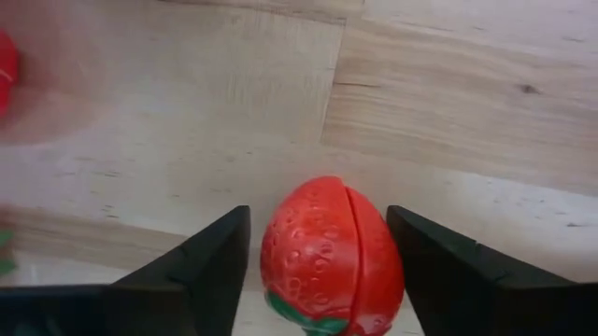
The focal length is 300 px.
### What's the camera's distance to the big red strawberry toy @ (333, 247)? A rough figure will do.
approximately 3 inches

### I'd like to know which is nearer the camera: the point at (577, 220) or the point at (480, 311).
the point at (480, 311)

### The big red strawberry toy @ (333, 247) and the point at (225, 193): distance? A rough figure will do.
approximately 2 inches

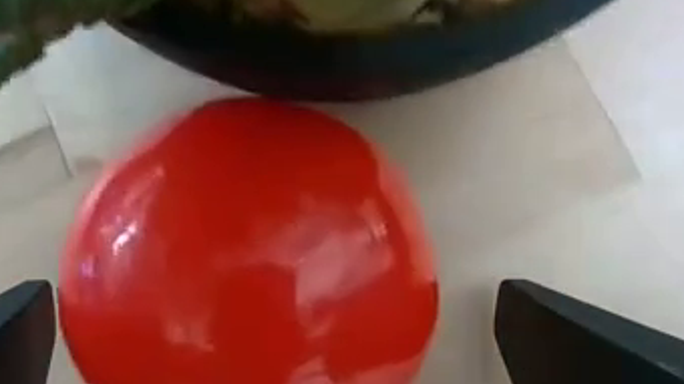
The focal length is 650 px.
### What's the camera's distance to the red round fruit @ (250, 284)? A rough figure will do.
approximately 3 inches

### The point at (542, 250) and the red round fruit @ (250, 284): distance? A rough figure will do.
approximately 3 inches

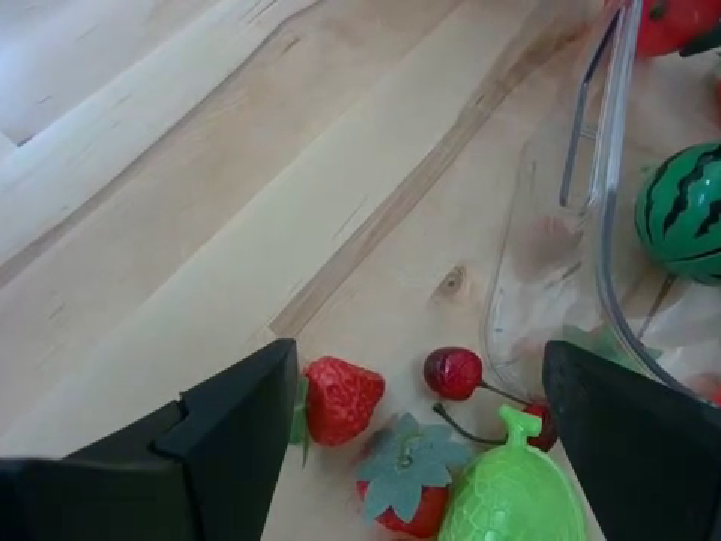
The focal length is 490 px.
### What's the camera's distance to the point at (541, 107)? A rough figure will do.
approximately 10 inches

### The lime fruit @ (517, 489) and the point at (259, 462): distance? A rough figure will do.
approximately 4 inches

